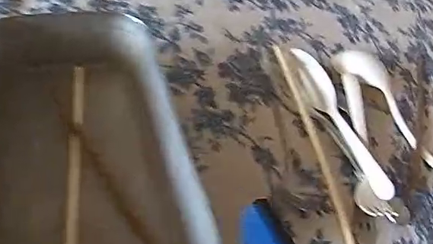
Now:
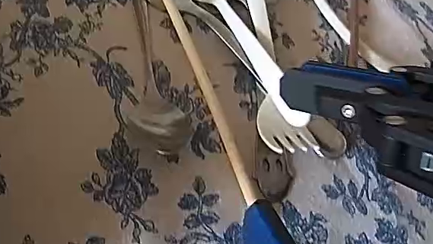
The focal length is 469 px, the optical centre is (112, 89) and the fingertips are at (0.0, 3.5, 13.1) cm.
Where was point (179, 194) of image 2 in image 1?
[308, 239]
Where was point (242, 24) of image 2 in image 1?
[349, 130]
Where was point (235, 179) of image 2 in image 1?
[341, 232]
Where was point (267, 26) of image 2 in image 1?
[364, 132]
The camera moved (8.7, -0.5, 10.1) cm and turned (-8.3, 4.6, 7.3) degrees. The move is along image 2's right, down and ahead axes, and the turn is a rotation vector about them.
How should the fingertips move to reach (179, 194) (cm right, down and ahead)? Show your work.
In image 1: (308, 239)
Lens distortion: too large to triangulate
Depth by eye: about 20.3 cm
Right of the camera: about 3.0 cm
Down from the camera: about 4.7 cm
From the fingertips = (right, down, depth) - fingertips = (3.0, 4.7, 20.3) - (0.0, 3.5, 13.1) = (3.0, 1.2, 7.2) cm
Between the fingers? no
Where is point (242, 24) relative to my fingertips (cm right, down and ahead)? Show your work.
In image 1: (349, 130)
Lens distortion: too large to triangulate
Depth by eye: about 24.6 cm
Right of the camera: about 7.1 cm
Down from the camera: about -3.5 cm
From the fingertips = (right, down, depth) - fingertips = (7.1, -3.5, 24.6) - (0.0, 3.5, 13.1) = (7.1, -7.0, 11.5) cm
Between the fingers? no
